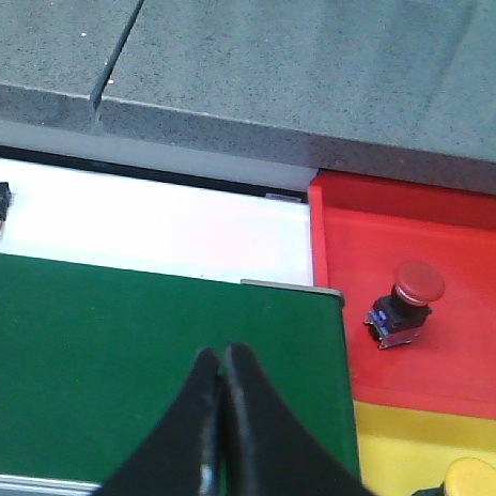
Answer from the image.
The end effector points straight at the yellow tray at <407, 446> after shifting 13.3cm right and 20.4cm down.
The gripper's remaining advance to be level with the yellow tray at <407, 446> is 21.5cm.
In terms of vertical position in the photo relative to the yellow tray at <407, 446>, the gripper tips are further up.
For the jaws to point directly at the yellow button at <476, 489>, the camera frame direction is down.
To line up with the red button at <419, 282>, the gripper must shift right.
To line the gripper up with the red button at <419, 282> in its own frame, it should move 14.5cm right and 9.6cm down.
